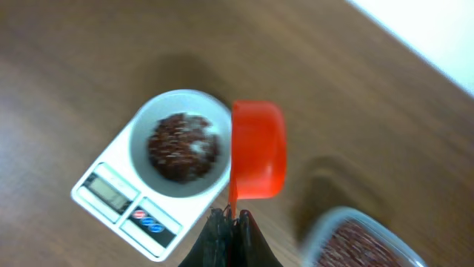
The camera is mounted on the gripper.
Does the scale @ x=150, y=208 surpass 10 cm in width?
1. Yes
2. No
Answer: 1
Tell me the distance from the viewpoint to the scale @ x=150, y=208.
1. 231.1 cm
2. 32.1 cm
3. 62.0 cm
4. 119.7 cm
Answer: 2
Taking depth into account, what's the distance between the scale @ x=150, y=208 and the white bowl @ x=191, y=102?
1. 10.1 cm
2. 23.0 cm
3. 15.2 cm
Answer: 3
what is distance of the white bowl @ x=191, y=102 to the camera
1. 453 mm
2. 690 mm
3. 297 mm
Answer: 3
